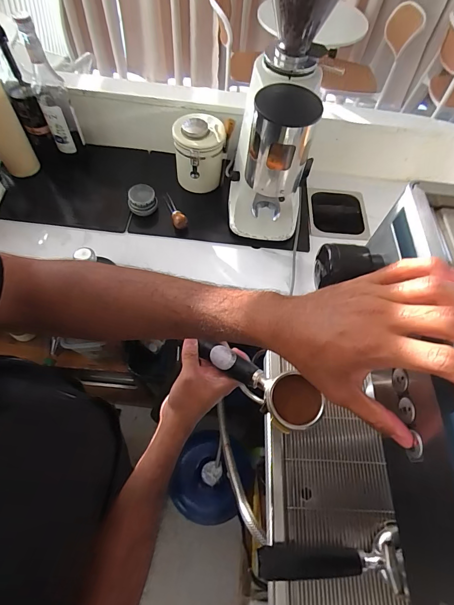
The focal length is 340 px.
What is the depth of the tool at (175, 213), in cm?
83.1
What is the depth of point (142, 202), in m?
0.797
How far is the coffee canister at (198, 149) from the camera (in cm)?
83.8
